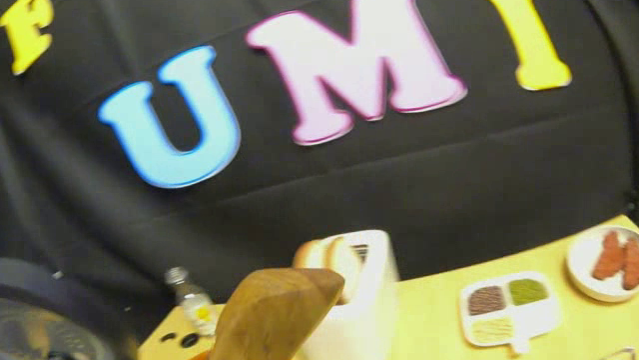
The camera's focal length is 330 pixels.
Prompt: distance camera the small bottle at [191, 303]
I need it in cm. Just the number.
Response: 52.2

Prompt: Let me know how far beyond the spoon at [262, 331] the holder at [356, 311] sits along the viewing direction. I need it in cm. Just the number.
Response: 26.4

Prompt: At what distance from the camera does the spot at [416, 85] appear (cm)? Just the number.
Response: 58.6

